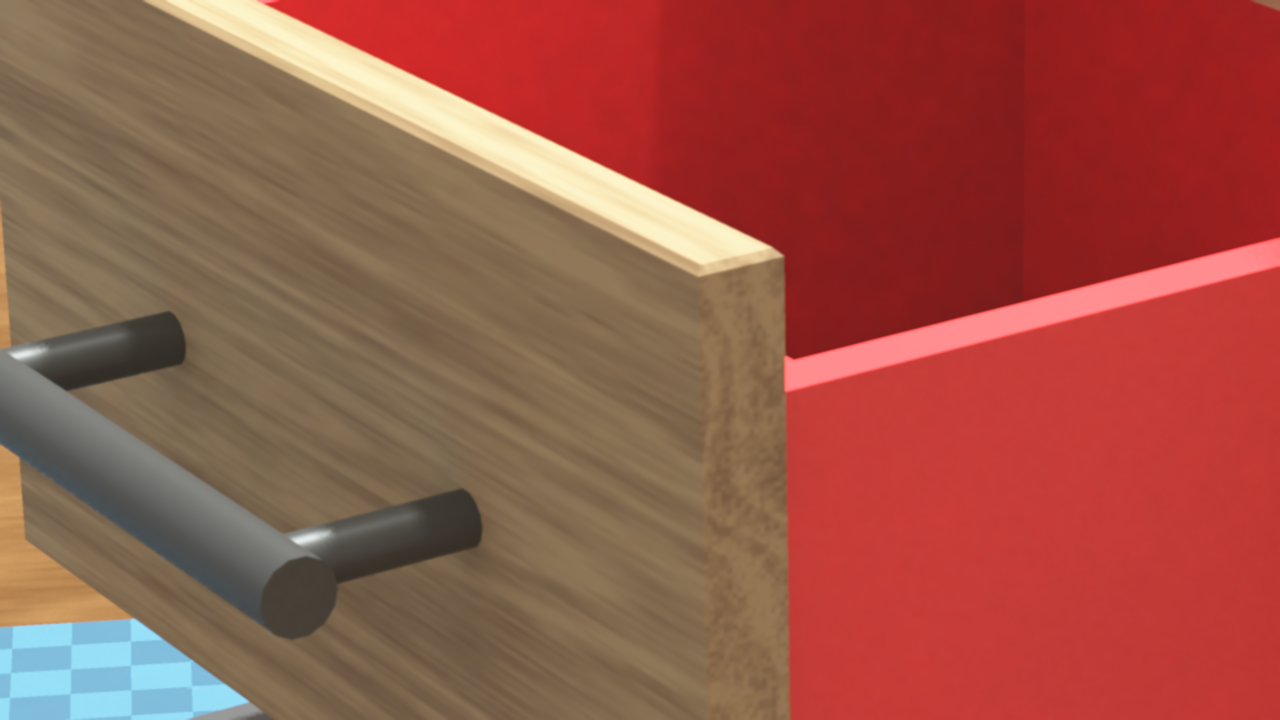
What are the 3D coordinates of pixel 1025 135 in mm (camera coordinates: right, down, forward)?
(66, -38, 816)

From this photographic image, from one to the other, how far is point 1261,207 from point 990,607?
185mm

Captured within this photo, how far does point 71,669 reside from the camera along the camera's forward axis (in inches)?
40.27

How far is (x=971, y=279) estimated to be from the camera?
2.687ft

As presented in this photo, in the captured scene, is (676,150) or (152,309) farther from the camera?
(676,150)

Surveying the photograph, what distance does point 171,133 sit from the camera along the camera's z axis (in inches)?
26.29

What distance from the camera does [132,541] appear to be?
709 mm

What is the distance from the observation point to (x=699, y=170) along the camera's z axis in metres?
0.78

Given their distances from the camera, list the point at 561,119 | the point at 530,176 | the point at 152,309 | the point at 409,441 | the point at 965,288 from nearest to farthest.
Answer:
1. the point at 530,176
2. the point at 409,441
3. the point at 152,309
4. the point at 561,119
5. the point at 965,288

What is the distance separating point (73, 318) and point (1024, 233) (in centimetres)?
18.8

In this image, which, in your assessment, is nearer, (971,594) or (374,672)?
(971,594)

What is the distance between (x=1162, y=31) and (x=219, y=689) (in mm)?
316

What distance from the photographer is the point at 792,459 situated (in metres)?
0.57

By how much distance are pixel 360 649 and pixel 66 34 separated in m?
0.10

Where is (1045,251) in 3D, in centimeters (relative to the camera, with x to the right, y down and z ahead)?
(6.9, -1.8, 81.8)

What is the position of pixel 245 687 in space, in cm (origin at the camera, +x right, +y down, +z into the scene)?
(-5.6, 4.7, 68.5)

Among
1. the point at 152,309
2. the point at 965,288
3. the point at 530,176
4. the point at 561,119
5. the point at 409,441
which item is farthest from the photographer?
the point at 965,288

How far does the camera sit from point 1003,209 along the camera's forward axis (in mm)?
818

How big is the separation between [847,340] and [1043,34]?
0.06m

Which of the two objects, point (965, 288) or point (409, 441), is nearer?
point (409, 441)

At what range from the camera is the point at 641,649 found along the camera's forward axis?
58.5cm

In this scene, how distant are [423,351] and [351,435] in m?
0.03

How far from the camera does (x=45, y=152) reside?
0.71m
